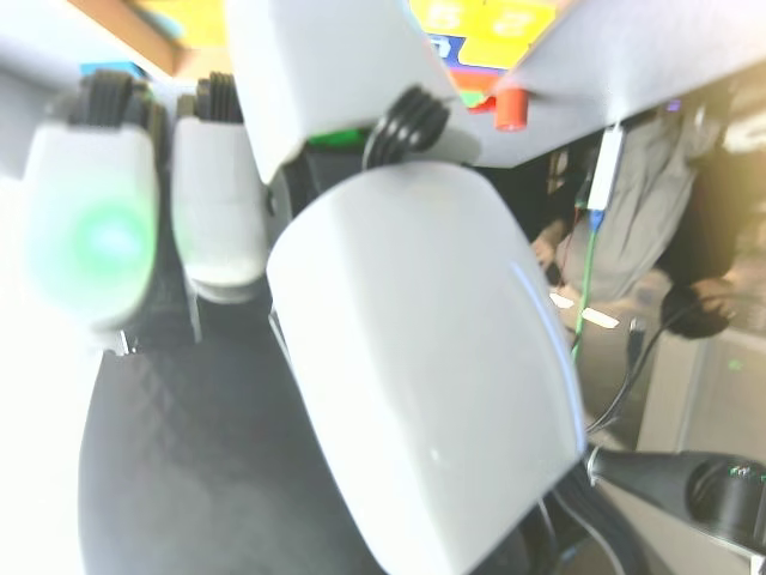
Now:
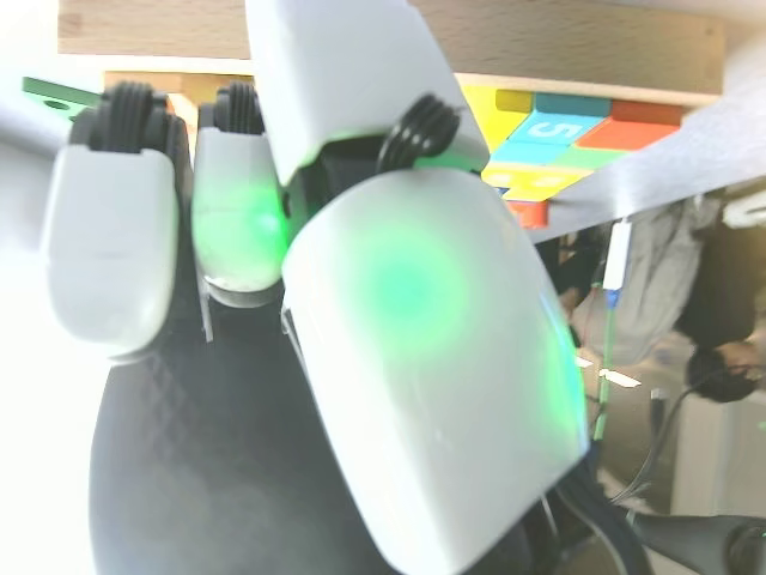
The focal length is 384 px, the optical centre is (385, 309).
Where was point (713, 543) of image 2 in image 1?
[677, 480]
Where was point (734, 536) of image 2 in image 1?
[698, 473]
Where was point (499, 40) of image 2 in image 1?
out of view
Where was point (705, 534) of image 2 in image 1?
[670, 470]
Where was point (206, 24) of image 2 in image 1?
out of view
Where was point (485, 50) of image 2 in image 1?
out of view
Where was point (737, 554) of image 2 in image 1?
[701, 490]
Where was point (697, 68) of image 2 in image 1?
out of view
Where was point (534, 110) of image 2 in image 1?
out of view
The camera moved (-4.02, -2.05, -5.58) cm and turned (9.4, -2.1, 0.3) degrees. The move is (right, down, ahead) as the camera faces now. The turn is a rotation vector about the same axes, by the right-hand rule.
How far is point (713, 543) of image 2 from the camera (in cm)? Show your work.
In image 1: (677, 480)
Lens distortion: too large to triangulate
Estimated depth ≈ 43.4 cm
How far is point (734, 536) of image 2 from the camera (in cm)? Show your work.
In image 1: (698, 473)
Lens distortion: too large to triangulate
Estimated depth ≈ 42.5 cm
